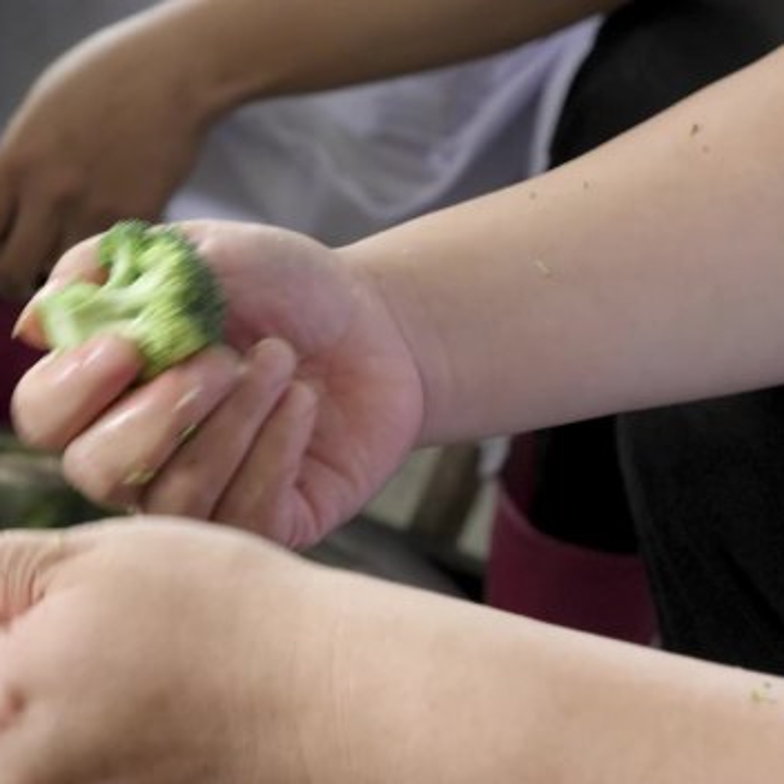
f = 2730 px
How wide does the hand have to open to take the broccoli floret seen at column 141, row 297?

approximately 4.4 cm

